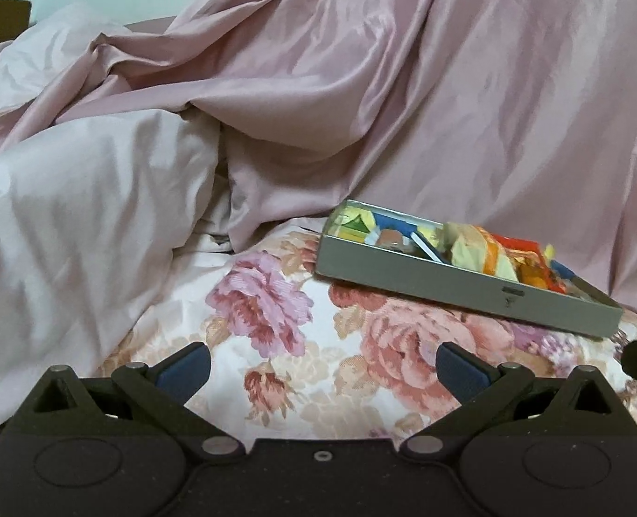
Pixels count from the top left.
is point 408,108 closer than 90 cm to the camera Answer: yes
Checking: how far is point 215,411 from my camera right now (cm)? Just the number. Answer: 23.7
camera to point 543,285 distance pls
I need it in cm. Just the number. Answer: 33.7
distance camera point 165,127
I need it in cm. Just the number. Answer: 28.2
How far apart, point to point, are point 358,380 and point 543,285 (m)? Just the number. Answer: 0.238
